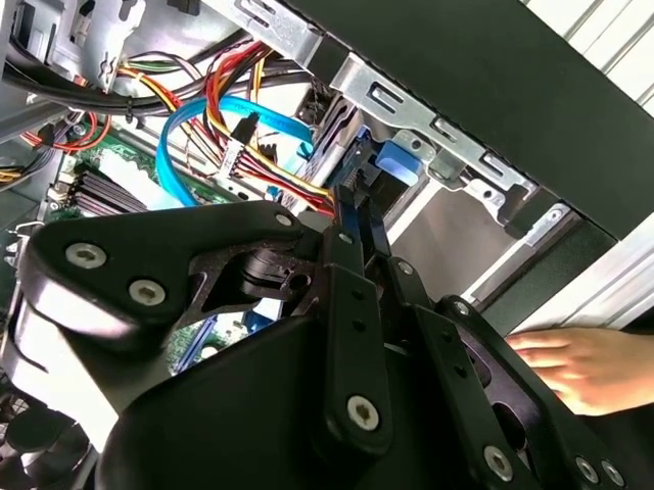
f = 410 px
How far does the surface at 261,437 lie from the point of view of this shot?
6.2 centimeters.
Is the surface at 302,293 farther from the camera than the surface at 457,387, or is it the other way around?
The surface at 302,293.
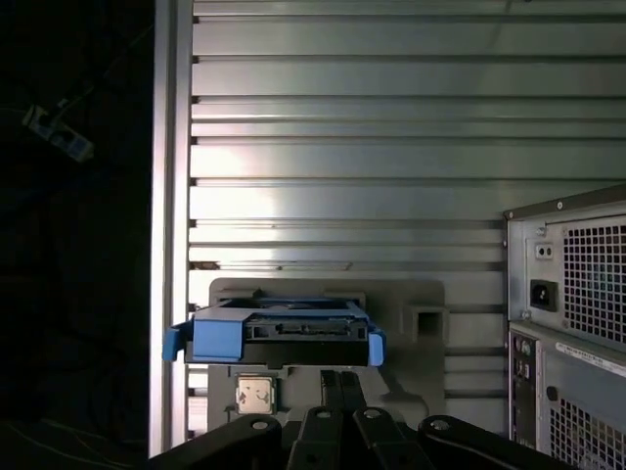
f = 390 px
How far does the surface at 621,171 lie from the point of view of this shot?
36.1 centimeters.
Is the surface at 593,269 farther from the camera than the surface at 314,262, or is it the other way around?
The surface at 314,262.
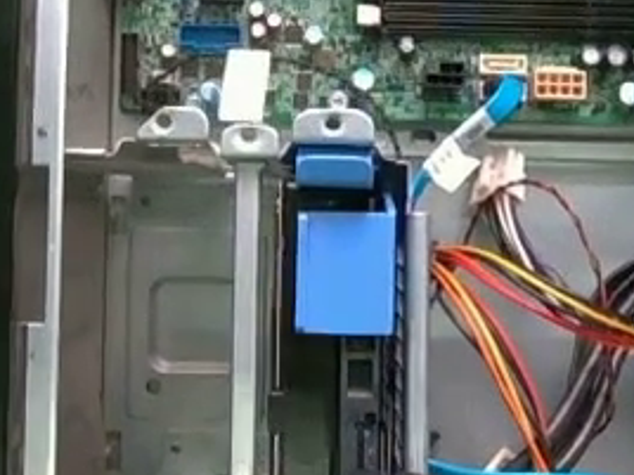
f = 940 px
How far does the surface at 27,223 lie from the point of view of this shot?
19.0 centimeters.
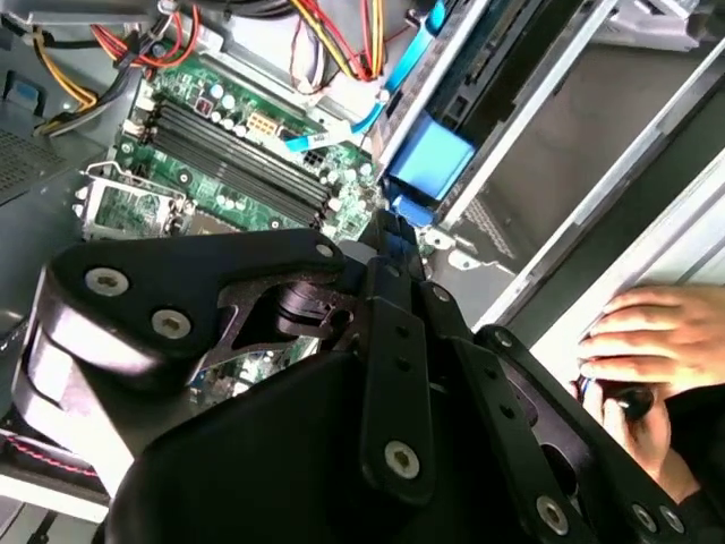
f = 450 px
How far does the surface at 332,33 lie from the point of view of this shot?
23.5 centimeters.
